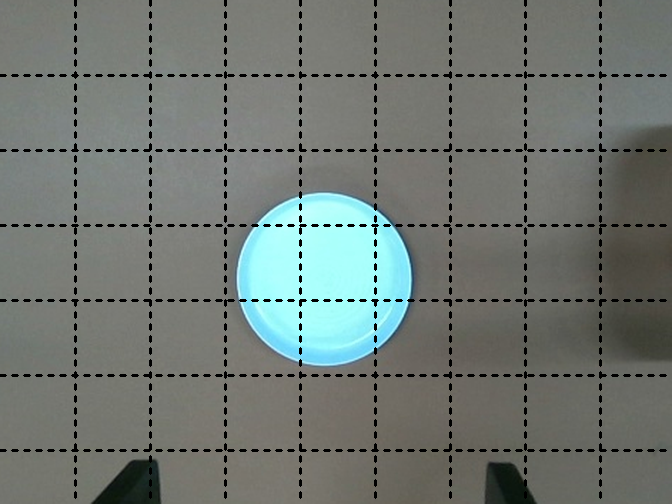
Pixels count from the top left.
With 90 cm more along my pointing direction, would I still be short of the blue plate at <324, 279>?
no
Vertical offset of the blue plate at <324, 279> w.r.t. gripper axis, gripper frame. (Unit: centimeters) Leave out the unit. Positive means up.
+2.9
